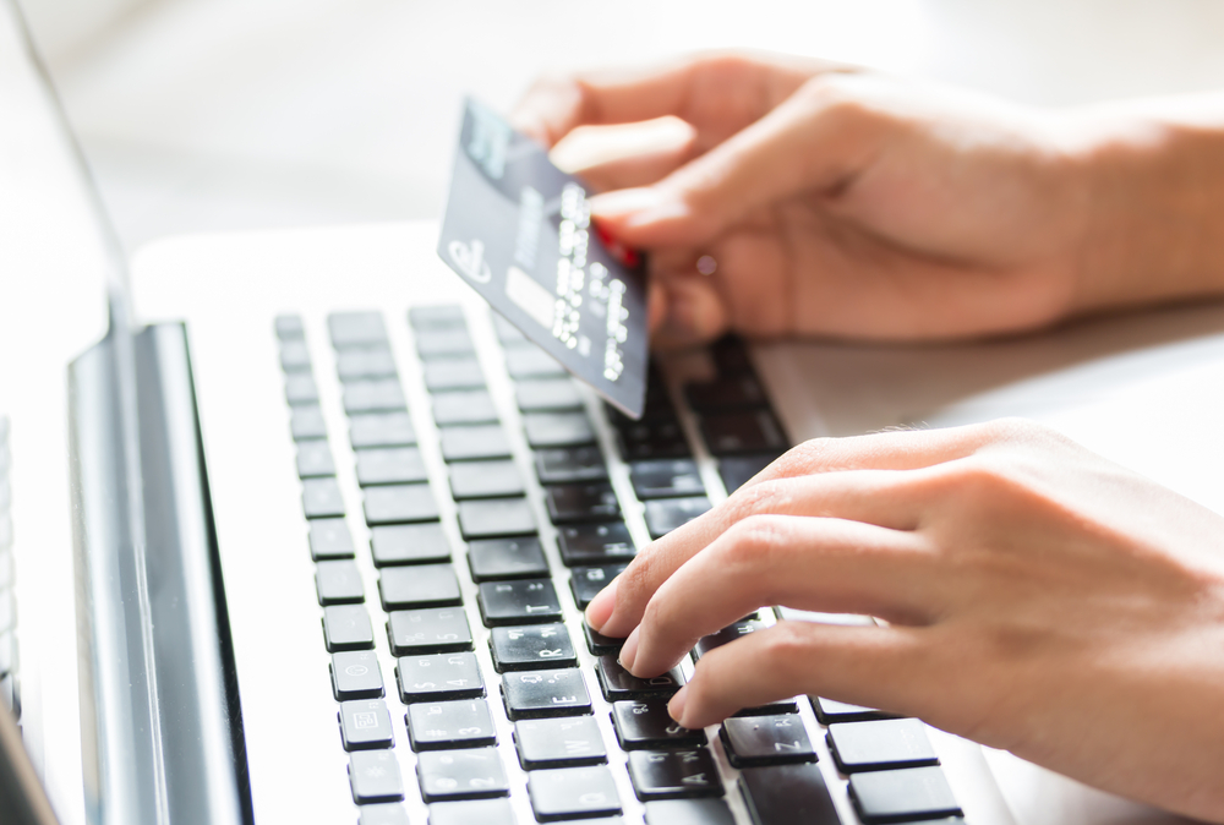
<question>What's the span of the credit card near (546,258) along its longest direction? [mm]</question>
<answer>80 millimetres end to end.</answer>
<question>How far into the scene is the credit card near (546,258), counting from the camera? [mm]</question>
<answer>Somewhere near 413 millimetres.</answer>
